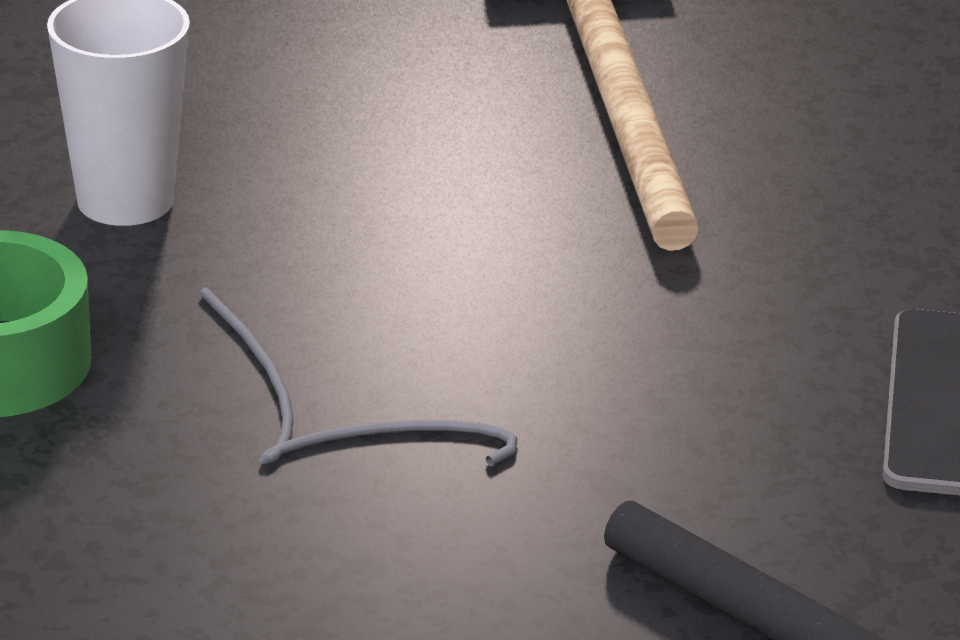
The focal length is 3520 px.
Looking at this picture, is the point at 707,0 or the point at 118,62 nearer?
the point at 118,62

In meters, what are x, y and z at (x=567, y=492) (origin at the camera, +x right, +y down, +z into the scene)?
(0.042, 0.083, 1.695)

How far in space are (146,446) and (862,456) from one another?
1.151 ft

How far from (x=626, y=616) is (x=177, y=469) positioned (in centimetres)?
24.0

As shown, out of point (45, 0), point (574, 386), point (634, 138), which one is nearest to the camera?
point (574, 386)

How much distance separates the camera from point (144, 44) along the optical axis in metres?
1.89

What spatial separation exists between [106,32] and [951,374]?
488 millimetres

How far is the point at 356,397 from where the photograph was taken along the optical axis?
1758 mm

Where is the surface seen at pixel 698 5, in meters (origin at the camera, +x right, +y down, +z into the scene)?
(0.131, -0.189, 2.110)

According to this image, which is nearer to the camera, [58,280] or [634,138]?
[58,280]

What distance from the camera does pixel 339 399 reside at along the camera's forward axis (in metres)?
1.76

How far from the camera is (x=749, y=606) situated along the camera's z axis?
1.59 m

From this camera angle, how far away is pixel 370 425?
5.671 feet

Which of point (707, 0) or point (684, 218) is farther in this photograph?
point (707, 0)

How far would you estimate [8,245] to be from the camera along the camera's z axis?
1783 mm

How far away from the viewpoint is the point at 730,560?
5.284ft

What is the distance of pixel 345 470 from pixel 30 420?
0.528 ft

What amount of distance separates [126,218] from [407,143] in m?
0.18

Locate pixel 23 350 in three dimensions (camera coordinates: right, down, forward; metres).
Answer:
(-0.223, 0.015, 1.720)

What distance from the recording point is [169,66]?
1.84m

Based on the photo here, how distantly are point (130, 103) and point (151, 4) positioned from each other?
0.224ft

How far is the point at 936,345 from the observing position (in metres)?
1.79

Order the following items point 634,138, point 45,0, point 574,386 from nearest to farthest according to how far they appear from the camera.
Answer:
1. point 574,386
2. point 634,138
3. point 45,0
